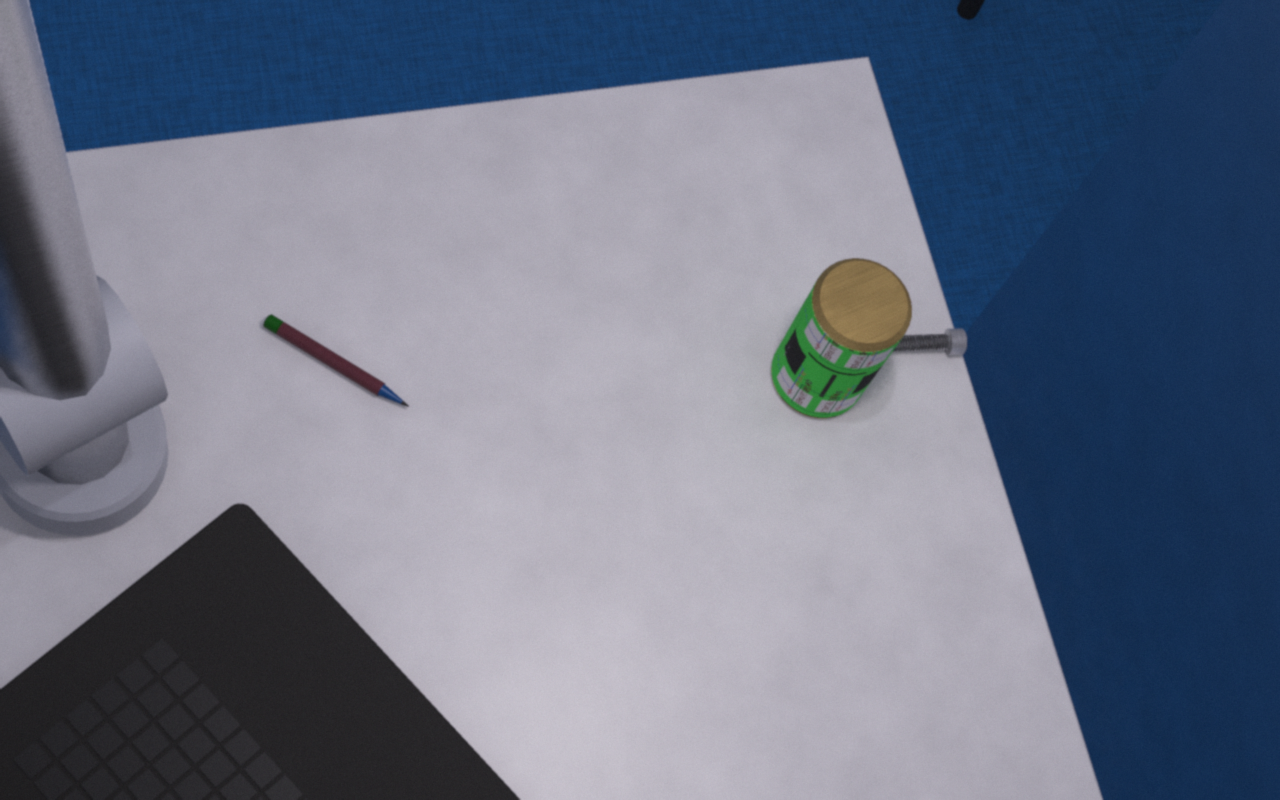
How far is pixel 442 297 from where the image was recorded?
1360 mm

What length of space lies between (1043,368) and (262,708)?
1010 millimetres

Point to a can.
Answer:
(841, 337)

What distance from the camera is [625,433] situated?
4.412ft

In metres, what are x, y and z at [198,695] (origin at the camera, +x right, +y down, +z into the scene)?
(-0.268, 0.180, 1.216)

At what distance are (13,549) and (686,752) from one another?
17.31 inches

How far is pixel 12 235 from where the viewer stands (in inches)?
37.82

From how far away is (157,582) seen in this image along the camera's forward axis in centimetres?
123.9

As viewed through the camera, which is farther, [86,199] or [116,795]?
[86,199]

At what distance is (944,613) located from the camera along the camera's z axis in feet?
4.379

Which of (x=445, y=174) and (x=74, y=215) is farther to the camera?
(x=445, y=174)

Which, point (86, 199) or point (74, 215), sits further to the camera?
point (86, 199)

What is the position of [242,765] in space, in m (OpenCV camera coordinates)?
(-0.240, 0.220, 1.206)

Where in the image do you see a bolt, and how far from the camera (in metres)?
(935,342), 1.397 metres

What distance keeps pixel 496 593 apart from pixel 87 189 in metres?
0.390

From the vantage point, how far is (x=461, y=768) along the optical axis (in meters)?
1.228

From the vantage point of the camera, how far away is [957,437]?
138.7 cm

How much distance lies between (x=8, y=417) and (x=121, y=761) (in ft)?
0.750

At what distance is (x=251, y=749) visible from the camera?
3.967 ft
